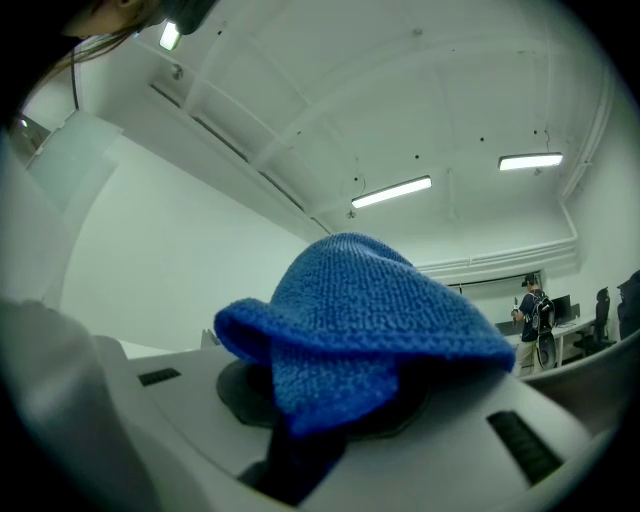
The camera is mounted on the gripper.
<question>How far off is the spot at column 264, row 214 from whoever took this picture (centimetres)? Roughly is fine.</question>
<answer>250</answer>
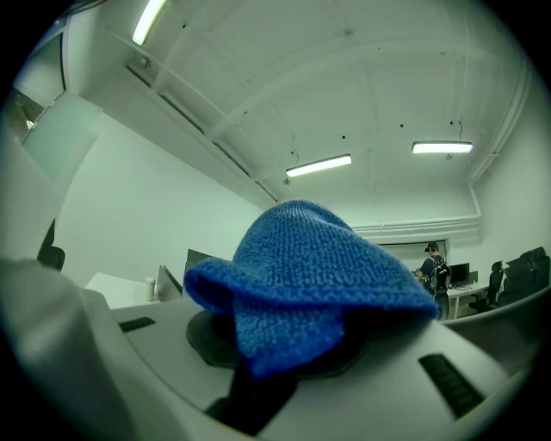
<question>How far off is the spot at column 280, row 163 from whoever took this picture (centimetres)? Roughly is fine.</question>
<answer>292</answer>
